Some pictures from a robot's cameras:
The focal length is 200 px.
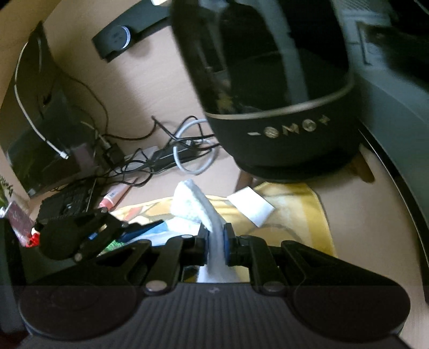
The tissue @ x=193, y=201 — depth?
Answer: approx. 14.3 cm
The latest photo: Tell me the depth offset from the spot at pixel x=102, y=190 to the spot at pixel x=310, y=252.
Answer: approx. -44.4 cm
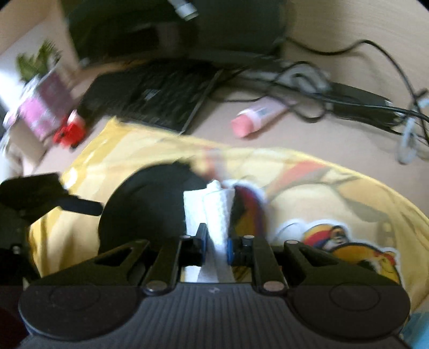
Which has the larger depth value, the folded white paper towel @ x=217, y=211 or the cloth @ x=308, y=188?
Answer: the cloth
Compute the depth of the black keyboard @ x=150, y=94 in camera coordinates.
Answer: approx. 31.4 cm
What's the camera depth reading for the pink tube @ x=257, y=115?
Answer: approx. 24.0 cm
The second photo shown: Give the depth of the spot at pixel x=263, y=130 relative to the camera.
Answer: approx. 26.3 cm
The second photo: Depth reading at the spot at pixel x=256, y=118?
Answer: approx. 24.0 cm
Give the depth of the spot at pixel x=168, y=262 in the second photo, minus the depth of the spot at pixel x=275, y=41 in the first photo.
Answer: -7.0 cm
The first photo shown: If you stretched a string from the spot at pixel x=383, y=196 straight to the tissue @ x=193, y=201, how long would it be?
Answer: approx. 24.7 cm
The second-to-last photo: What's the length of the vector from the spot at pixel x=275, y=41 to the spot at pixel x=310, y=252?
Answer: approx. 16.5 cm
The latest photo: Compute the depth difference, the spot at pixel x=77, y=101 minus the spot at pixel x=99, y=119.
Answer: approx. 11.5 cm
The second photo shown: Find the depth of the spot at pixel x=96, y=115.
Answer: approx. 38.6 cm
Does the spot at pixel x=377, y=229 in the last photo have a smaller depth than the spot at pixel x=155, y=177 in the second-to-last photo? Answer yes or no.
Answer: yes
